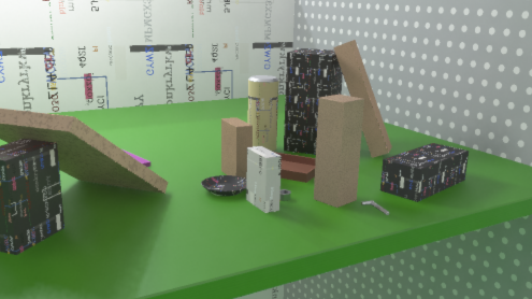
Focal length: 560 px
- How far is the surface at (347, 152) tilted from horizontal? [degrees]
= 90
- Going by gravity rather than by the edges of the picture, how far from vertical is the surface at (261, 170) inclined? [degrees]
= 0
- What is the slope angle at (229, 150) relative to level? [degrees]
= 90
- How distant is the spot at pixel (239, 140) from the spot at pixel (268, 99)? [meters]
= 0.16
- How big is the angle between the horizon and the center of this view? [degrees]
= 16
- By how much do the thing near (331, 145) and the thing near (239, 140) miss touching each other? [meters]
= 0.12
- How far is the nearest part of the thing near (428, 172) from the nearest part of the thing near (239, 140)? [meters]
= 0.19
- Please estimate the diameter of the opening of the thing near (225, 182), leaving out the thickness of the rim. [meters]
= 0.07
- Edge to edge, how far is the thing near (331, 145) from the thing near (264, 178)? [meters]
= 0.06
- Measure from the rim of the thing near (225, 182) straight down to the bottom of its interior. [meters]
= 0.01
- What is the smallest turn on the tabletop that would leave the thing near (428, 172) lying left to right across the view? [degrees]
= 45
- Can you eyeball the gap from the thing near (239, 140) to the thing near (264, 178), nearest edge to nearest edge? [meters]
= 0.07
